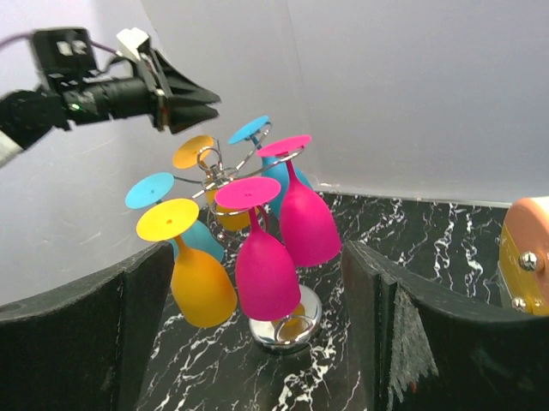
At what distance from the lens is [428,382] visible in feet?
0.230

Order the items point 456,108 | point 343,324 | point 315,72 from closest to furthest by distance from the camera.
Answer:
point 343,324 < point 456,108 < point 315,72

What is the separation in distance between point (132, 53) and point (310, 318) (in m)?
0.510

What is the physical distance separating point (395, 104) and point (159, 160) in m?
0.655

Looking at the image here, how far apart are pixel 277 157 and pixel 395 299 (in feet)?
1.120

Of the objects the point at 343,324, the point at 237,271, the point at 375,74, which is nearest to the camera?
the point at 237,271

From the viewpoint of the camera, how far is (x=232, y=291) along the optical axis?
0.468m

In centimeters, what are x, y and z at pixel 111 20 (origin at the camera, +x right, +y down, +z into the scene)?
(-40.9, -47.1, 83.2)

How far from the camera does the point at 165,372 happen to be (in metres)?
0.626

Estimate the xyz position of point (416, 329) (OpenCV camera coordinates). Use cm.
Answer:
(3.1, 2.7, 7.4)

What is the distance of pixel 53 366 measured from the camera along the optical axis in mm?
66

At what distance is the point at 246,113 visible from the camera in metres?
0.960

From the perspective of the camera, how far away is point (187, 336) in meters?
0.681

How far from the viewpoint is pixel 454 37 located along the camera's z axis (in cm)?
59.0

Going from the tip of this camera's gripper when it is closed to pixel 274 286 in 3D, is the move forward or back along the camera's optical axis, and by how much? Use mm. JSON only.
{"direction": "forward", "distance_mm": 258}

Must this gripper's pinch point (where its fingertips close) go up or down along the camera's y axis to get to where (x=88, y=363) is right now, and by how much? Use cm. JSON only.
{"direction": "down", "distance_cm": 2.0}

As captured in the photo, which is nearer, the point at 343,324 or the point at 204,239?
the point at 204,239

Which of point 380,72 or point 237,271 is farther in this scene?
point 380,72

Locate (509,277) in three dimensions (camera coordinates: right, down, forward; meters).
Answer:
(0.303, 0.089, 0.430)

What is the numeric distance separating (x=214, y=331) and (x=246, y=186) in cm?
39.2

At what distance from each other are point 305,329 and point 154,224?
332mm

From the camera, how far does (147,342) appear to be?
11.8cm

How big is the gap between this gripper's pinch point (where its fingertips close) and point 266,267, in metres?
0.261

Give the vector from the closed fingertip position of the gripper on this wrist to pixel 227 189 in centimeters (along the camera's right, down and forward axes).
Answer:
(-4.7, -3.9, 24.7)

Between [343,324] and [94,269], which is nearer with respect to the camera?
[343,324]

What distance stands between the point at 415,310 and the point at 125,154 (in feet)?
3.112

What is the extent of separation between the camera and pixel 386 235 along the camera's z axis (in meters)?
0.729
